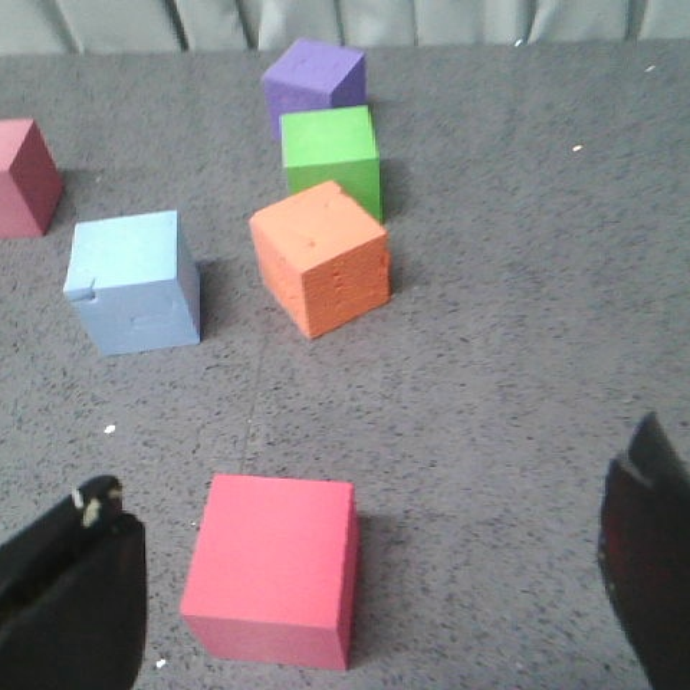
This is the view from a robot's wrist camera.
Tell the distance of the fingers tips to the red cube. 184 mm.
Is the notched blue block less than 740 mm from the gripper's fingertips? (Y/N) Y.
